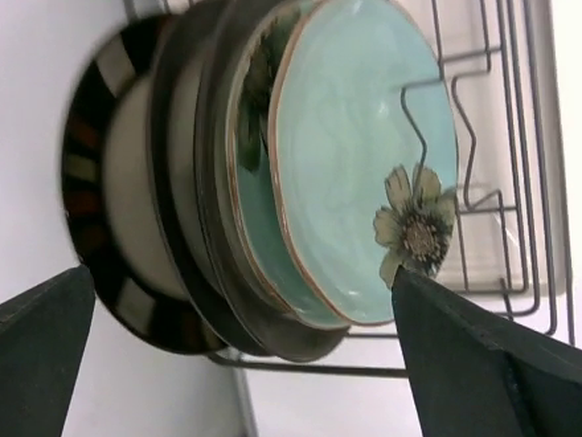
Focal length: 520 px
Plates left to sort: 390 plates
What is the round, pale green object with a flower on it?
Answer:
It is a plate.
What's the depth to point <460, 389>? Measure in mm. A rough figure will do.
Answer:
Looks like 100 millimetres.
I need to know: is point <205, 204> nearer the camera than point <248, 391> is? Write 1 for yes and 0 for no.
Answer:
1
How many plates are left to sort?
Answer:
There are 390 plates left to sort.
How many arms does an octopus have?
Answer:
Eight arms
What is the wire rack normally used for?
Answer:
It is used to hold dishes upright while they dry or are stored.
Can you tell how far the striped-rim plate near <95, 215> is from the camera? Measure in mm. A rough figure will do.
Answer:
276 millimetres from the camera.
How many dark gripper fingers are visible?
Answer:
Two fingers
